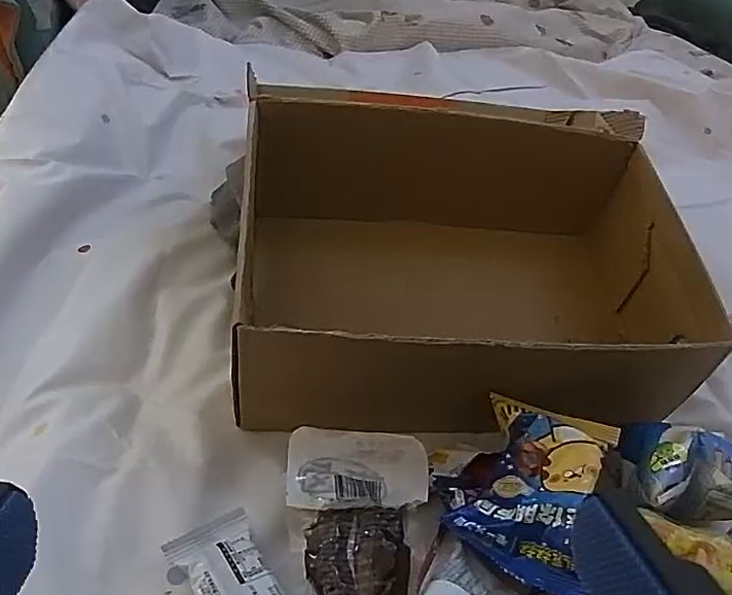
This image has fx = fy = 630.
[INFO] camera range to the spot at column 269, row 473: 12.8 inches
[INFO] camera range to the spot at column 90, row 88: 21.8 inches
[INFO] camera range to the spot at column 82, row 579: 10.0 inches
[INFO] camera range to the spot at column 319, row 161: 16.8 inches
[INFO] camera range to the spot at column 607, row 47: 44.0 inches
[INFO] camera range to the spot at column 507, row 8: 41.2 inches
